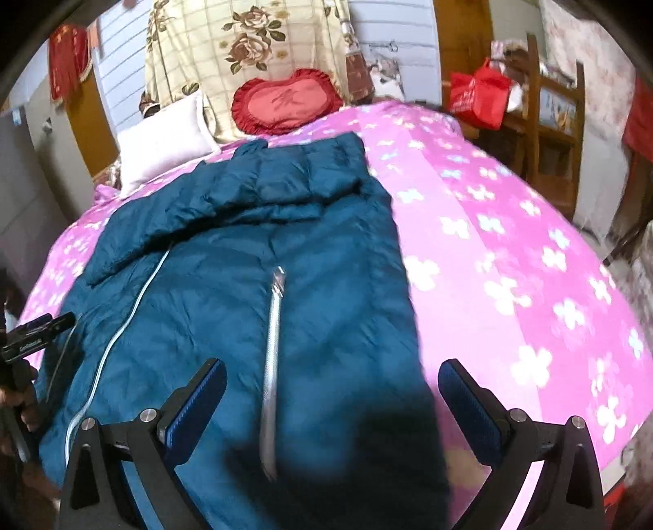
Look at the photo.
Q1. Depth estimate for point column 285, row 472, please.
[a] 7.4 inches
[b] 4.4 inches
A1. [b] 4.4 inches

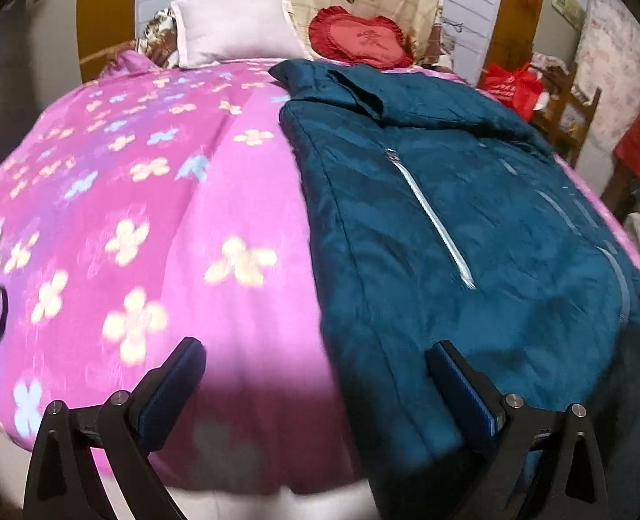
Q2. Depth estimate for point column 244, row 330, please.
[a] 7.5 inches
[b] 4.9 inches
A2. [b] 4.9 inches

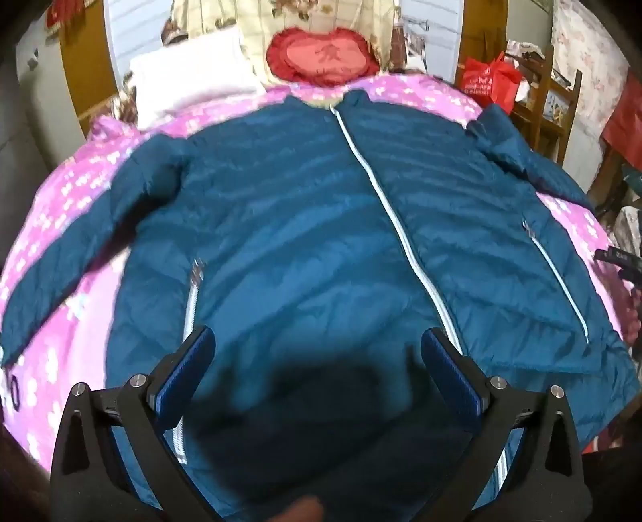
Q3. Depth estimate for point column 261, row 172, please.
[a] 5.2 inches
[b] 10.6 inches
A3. [b] 10.6 inches

